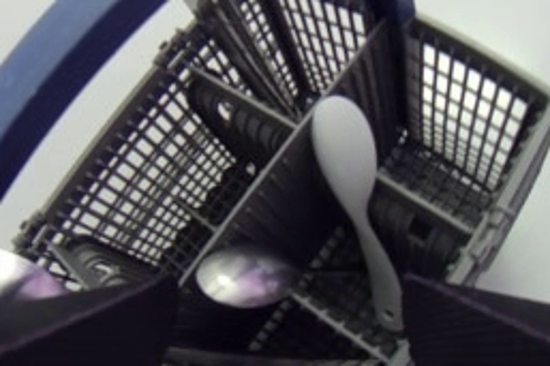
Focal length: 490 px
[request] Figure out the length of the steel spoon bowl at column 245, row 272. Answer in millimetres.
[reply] 34 millimetres
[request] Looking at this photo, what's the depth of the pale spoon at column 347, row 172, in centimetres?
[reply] 16.6 centimetres
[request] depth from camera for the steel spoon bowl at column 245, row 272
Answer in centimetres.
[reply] 15.5 centimetres
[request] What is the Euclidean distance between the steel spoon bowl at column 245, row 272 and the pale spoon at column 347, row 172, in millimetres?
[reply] 49 millimetres
